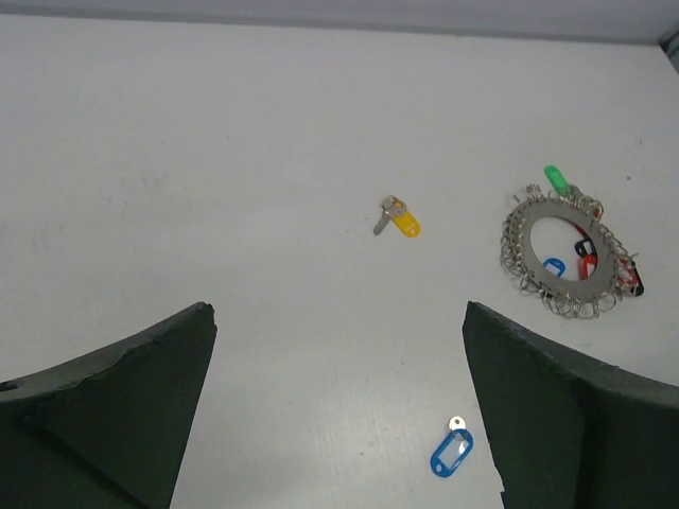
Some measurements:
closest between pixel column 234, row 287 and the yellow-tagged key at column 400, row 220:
Pixel column 234, row 287
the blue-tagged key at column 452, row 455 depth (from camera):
37.0 cm
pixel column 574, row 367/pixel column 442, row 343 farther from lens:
Pixel column 442, row 343
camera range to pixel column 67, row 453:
6.9 cm
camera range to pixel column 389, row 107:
52.2 cm
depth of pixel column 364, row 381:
38.1 cm
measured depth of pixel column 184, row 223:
40.4 cm
